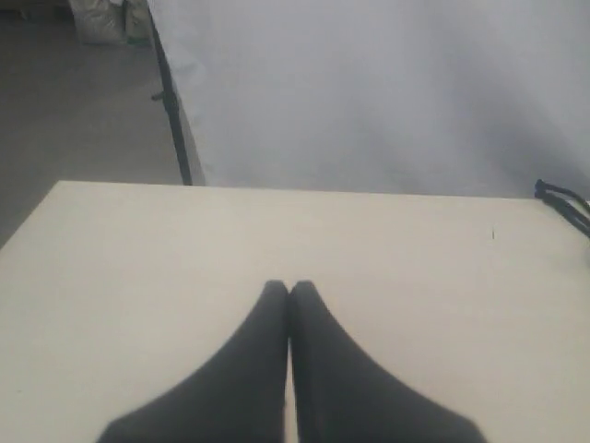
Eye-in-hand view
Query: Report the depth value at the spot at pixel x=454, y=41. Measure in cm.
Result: Along the camera's viewing axis, the spot at pixel x=454, y=41 is 62.7 centimetres out.
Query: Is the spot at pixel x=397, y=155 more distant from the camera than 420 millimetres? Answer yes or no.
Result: Yes
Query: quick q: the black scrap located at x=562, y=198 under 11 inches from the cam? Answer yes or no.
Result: No
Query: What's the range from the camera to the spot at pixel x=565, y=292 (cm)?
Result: Measured from the camera, the spot at pixel x=565, y=292 is 48.2 centimetres away.
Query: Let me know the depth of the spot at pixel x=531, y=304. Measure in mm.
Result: The spot at pixel x=531, y=304 is at a depth of 470 millimetres.
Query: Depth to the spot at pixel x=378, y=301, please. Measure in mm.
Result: The spot at pixel x=378, y=301 is at a depth of 478 millimetres.
